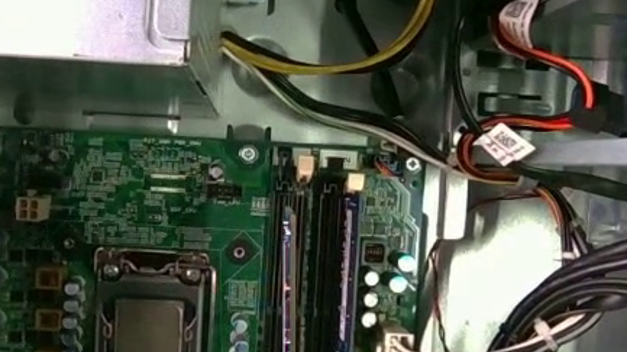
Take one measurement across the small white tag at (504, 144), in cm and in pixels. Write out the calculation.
Actual span ≈ 1.4 cm
Opposite edges: (488, 131), (522, 159)
Apparent span = √((522 − 488)² + (159 − 131)²) = 44 px
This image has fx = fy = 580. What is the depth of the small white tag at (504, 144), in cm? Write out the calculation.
Depth = focal length × actual span / apparent span = 580 × 1.4 / 44 = 18.5 cm
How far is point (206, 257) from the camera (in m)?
0.250
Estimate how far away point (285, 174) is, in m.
0.250
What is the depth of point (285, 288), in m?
0.249
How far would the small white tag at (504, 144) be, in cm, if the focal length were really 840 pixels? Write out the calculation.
Depth = focal length × actual span / apparent span = 840 × 1.4 / 44 = 26.7 cm
